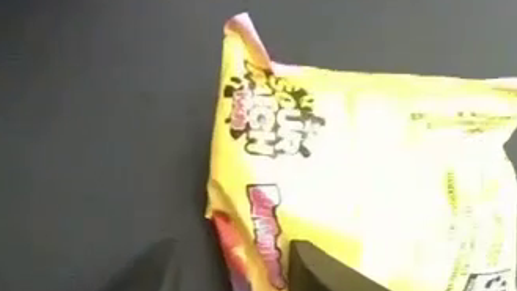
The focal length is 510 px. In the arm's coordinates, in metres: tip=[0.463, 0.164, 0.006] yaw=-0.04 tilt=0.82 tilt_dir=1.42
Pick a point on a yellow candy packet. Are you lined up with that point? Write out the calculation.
Yellow candy packet: pixel (363, 165)
Going straight down, the gripper lands at: (238, 262)
Offset right in the picture ≈ 0.023 m
Offset up in the picture ≈ 0.016 m
Picture right, in the arm's axes = (cos(yaw), sin(yaw)) = (cos(-0.04), sin(-0.04)) = (0.999, -0.040)
Picture up, in the arm's axes = (-sin(yaw), cos(yaw)) = (0.040, 0.999)
Move = offset right * picture right + offset up * picture up = 0.023 * (0.999, -0.040) + 0.016 * (0.040, 0.999) = (0.024, 0.015) m
Goal = tip + move = (0.463, 0.164) + (0.024, 0.015) = (0.487, 0.179) m
Distance to move = sqrt(0.024^2 + 0.015^2) = 0.028 m
Lined up (within 0.02 m)? 0.028 >= 0.02, so no
